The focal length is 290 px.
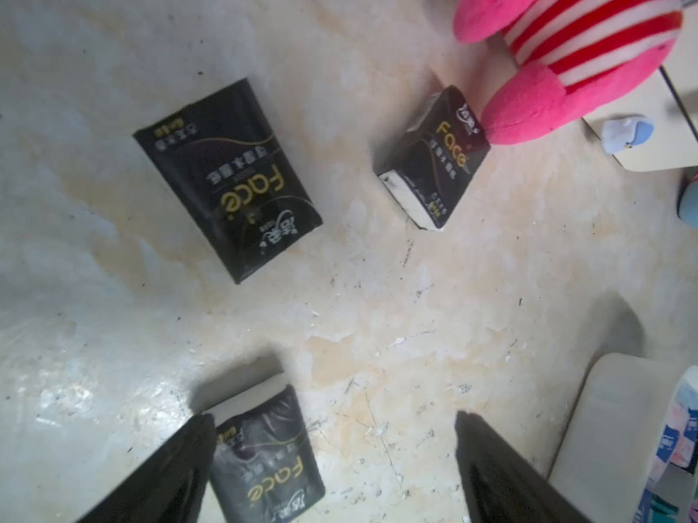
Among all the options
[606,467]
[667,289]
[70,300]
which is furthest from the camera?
[667,289]

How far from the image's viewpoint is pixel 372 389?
7.29 inches

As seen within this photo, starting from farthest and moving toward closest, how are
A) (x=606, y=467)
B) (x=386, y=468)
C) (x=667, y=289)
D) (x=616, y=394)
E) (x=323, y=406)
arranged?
(x=667, y=289) > (x=616, y=394) > (x=606, y=467) > (x=386, y=468) > (x=323, y=406)

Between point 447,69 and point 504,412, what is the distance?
0.839 ft

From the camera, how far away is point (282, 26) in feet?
0.454

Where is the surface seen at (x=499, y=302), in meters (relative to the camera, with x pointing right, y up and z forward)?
(0.120, -0.031, 0.237)

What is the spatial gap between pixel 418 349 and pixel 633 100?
0.791ft

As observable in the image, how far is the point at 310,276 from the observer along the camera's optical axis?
0.517 feet

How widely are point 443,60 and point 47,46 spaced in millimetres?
192

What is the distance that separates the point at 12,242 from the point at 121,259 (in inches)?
1.27

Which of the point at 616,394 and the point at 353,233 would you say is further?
the point at 616,394

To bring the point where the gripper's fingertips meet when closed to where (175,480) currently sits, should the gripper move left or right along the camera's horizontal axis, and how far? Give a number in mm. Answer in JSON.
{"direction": "left", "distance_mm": 42}

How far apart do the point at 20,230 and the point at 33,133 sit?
0.109ft

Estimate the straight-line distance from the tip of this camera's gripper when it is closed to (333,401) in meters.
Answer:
0.082

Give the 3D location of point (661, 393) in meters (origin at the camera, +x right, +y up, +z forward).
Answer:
(0.269, -0.106, 0.258)

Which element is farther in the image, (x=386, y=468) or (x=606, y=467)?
(x=606, y=467)

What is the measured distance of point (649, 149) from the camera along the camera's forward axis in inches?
10.64

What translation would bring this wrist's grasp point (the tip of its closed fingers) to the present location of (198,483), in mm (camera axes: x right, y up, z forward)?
(-41, -10, -12)

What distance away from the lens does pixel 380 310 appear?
0.182m

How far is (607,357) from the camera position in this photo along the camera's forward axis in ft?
1.025

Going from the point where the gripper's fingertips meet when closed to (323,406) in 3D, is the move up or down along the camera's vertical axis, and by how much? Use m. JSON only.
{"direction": "down", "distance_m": 0.028}

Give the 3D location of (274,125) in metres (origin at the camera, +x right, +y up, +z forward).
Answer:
(-0.037, 0.062, 0.141)

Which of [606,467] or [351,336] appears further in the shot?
[606,467]

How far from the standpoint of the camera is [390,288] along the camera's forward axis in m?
0.184

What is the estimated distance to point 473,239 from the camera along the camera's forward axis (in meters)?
0.216

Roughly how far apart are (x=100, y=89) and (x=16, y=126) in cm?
3.0

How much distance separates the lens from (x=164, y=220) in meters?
0.123
